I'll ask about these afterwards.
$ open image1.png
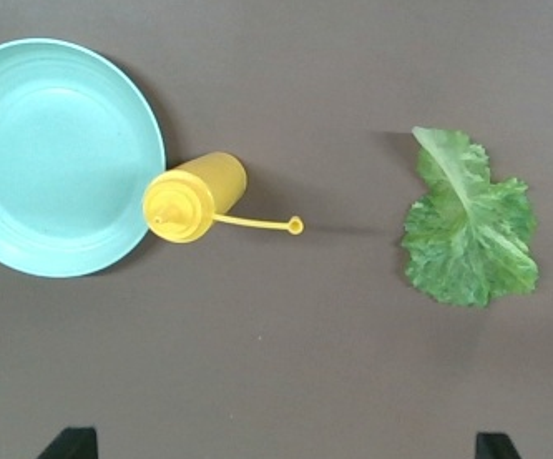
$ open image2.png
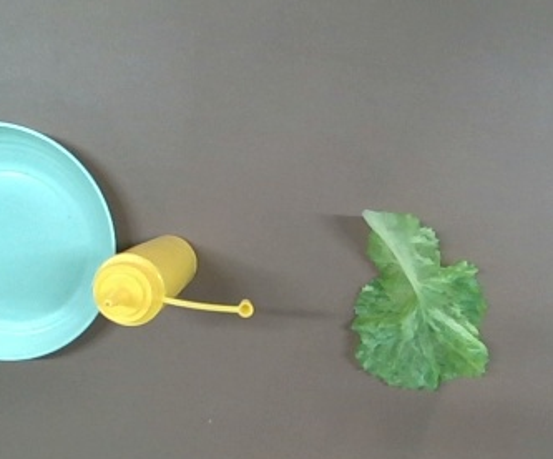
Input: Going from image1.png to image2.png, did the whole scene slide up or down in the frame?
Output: down
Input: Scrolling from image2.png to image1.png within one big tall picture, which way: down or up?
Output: down
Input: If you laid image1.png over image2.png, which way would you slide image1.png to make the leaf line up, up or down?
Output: down
